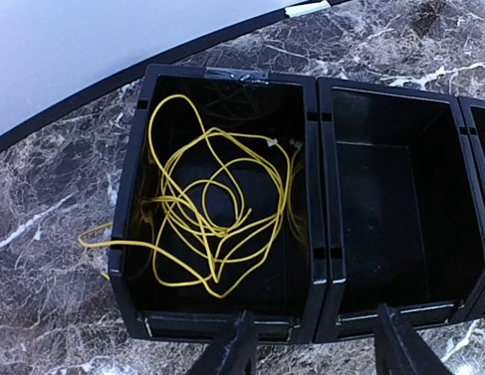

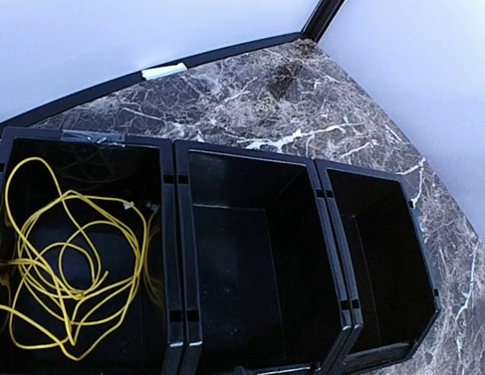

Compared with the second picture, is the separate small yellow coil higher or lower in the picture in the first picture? higher
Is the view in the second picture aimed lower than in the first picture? no
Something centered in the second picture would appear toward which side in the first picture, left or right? right
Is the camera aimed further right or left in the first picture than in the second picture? left
